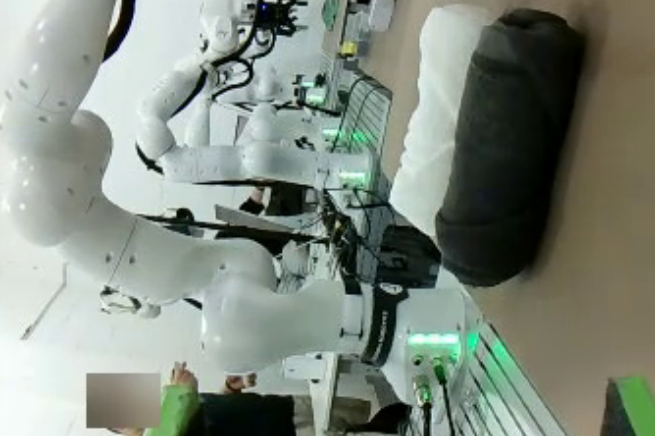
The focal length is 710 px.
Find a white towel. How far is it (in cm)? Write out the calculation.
Position in the image: (432, 114)
Edges: (407, 217), (461, 4)
Span in the image = sqrt((461 - 407)**2 + (217 - 4)**2) = 220 px
True span ~ 21.0 cm
Distance = focal length * true span / span in the image = 710 * 21.0 / 220 = 67.8 cm
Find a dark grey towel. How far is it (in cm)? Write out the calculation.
Position in the image: (508, 134)
Edges: (477, 288), (538, 10)
Span in the image = sqrt((538 - 477)**2 + (288 - 10)**2) = 285 px
True span ~ 21.6 cm
Distance = focal length * true span / span in the image = 710 * 21.6 / 285 = 53.8 cm
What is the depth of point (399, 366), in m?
1.056
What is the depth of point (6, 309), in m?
4.122
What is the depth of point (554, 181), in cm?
53.6
